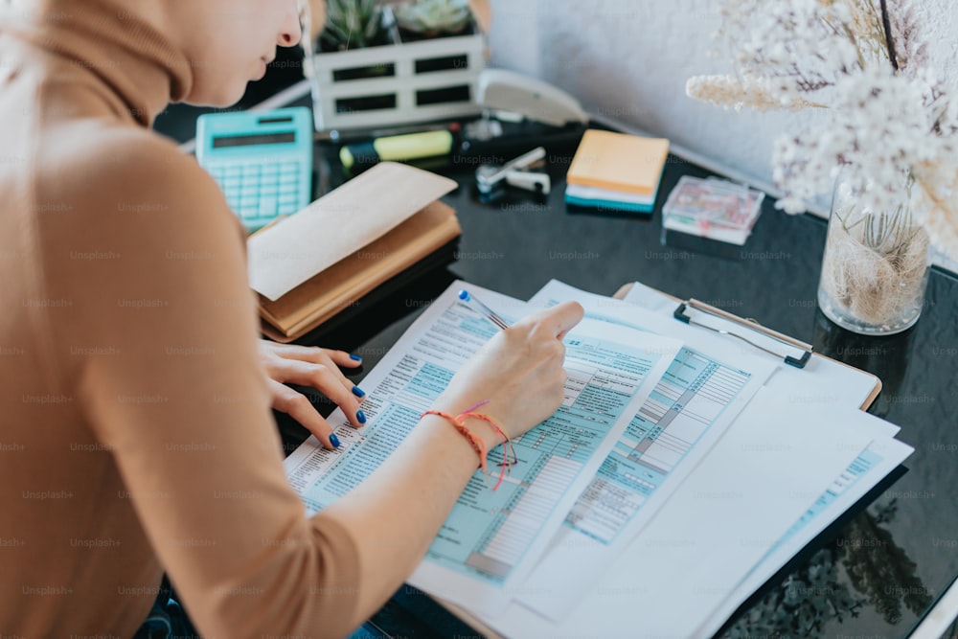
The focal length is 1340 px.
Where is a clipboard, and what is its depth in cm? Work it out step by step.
Pixel: (752, 331)
Edge pixels: (626, 284), (880, 387)
Apparent size = √((880 - 626)² + (387 - 284)²) = 274 px
True size ≈ 21.9 cm
Depth = focal length × true size / apparent size = 1340 × 21.9 / 274 = 107.1 cm
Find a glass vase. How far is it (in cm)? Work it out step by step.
Pixel: (874, 263)
Edge pixels: (860, 191), (872, 334)
Apparent size = √((872 - 860)² + (334 - 191)²) = 144 px
True size ≈ 11.1 cm
Depth = focal length × true size / apparent size = 1340 × 11.1 / 144 = 103.3 cm
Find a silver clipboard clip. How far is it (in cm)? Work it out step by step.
Pixel: (747, 326)
Edge pixels: (678, 305), (810, 356)
Apparent size = √((810 - 678)² + (356 - 305)²) = 142 px
True size ≈ 11.4 cm
Depth = focal length × true size / apparent size = 1340 × 11.4 / 142 = 107.6 cm
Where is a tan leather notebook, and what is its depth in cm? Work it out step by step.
Pixel: (347, 246)
Edge pixels: (259, 300), (452, 181)
Apparent size = √((452 - 259)² + (300 - 181)²) = 227 px
True size ≈ 19.5 cm
Depth = focal length × true size / apparent size = 1340 × 19.5 / 227 = 115.1 cm
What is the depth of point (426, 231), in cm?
117.7
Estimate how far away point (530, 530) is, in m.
0.93
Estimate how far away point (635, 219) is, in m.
1.23
